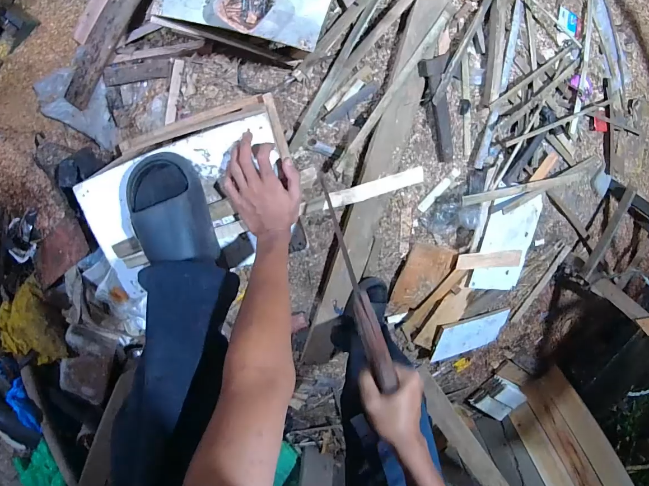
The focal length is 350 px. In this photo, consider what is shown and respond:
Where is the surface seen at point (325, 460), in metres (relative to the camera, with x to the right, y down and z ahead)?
(0.011, 0.990, 1.340)

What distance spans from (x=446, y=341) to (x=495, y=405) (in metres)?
0.626

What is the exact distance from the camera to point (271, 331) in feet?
1.100

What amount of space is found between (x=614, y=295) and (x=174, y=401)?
1.264 metres

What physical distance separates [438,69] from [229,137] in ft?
1.797

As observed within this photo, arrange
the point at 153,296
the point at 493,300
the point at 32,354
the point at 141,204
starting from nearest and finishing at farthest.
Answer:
1. the point at 153,296
2. the point at 141,204
3. the point at 32,354
4. the point at 493,300

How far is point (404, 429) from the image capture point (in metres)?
0.341

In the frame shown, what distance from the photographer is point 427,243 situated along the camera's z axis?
99.1 cm

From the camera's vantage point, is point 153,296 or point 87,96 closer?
point 153,296

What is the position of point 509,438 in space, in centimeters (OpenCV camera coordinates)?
(91.1, 99.3, 132.7)

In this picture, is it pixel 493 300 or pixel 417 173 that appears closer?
pixel 417 173

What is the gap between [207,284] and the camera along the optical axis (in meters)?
0.397

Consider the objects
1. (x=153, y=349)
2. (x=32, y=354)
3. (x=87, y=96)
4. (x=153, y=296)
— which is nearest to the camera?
(x=153, y=349)

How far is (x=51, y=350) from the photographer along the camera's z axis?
77.0cm

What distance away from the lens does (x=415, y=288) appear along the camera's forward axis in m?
1.056

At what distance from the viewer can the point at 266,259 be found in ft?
1.410

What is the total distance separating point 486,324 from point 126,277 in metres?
1.170

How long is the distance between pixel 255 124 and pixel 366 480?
0.584 metres

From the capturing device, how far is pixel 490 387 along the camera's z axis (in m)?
1.329

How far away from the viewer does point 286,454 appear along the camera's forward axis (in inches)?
51.16

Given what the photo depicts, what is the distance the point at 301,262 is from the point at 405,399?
2.116ft

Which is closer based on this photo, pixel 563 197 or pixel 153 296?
pixel 153 296

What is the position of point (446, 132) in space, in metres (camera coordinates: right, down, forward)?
(0.318, -0.281, 0.822)
